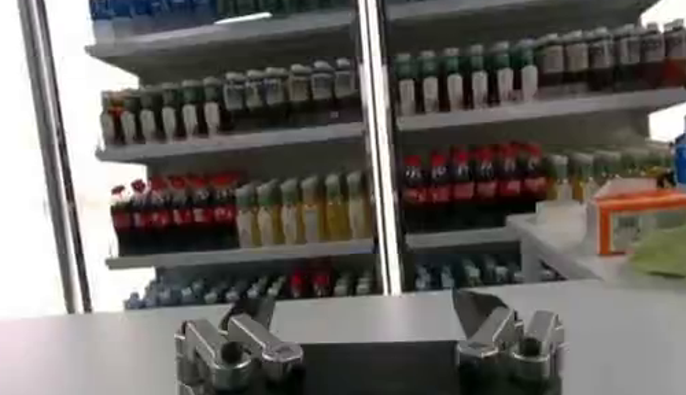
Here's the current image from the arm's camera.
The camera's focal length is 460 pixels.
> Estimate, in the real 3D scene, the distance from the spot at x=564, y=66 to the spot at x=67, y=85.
2.12 meters.
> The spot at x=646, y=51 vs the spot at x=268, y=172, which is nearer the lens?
The spot at x=646, y=51.
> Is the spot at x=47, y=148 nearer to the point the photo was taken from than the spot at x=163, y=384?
No.
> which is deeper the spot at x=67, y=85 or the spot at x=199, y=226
The spot at x=67, y=85.
